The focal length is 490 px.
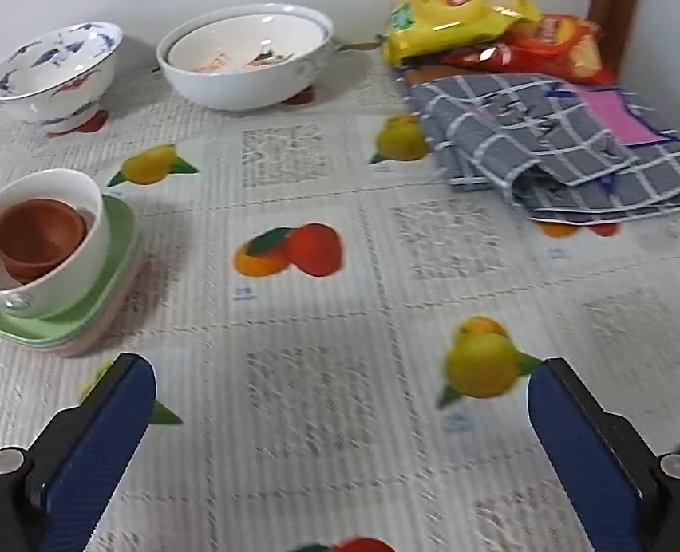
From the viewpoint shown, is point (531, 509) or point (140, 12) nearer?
point (531, 509)

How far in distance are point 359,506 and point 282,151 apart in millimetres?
325

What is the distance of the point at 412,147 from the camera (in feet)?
1.508

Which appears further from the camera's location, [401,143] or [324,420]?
[401,143]

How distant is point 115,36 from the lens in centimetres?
49.8

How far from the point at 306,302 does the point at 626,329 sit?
0.240 metres

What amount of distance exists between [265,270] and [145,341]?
0.105 metres

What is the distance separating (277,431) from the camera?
0.290m

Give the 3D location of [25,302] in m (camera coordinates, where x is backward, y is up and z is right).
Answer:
(-0.275, -0.022, -0.204)

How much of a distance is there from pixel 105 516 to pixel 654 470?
0.947ft

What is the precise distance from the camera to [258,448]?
283 mm

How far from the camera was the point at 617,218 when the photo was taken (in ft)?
1.263

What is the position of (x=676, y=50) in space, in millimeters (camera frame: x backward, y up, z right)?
(-507, 297, 466)

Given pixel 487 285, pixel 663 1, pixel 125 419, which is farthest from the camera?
pixel 663 1

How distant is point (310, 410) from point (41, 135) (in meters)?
0.467

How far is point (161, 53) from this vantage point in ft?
1.575

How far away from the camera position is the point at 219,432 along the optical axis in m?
0.290

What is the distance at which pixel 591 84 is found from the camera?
471mm

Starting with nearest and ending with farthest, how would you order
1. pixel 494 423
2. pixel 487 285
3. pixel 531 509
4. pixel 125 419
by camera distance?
pixel 125 419 → pixel 531 509 → pixel 494 423 → pixel 487 285

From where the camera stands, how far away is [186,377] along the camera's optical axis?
0.313m

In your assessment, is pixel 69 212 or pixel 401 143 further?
pixel 401 143

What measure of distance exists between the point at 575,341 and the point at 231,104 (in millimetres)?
385

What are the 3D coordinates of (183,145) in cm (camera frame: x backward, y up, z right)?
(-45.4, 12.6, -15.4)
